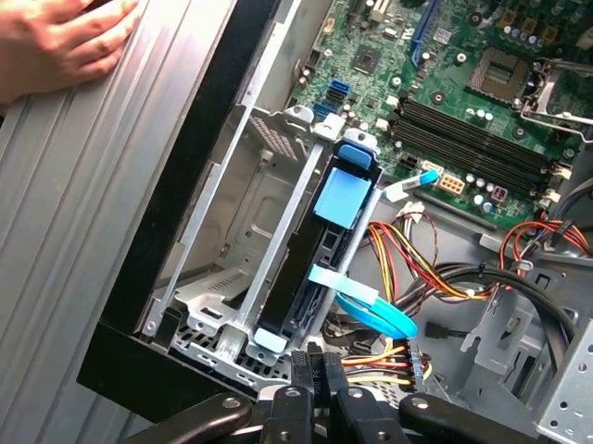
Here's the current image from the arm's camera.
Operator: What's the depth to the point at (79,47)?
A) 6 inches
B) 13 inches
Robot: B) 13 inches
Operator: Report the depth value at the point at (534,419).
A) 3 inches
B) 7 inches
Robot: B) 7 inches
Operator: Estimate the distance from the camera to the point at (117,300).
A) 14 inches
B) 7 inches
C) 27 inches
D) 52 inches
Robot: B) 7 inches
